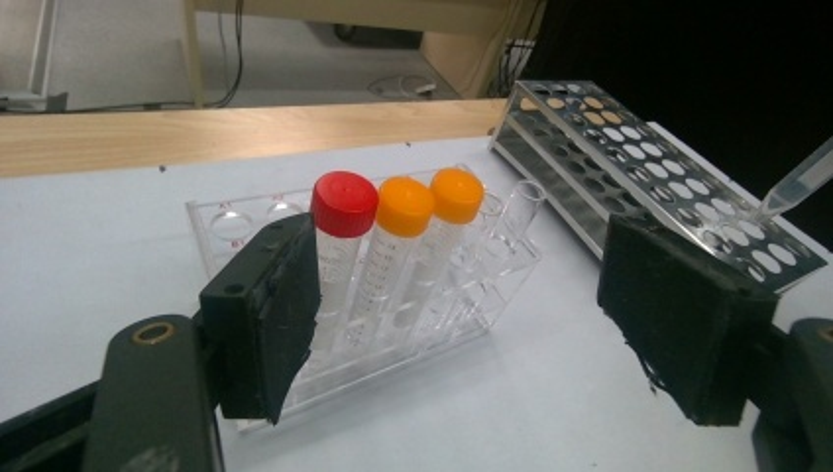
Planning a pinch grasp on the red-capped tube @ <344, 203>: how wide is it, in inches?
My estimate is 0.8 inches.
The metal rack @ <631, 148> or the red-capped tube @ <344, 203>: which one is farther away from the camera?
The more distant is the metal rack.
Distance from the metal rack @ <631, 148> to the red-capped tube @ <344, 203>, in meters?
Around 0.288 meters.
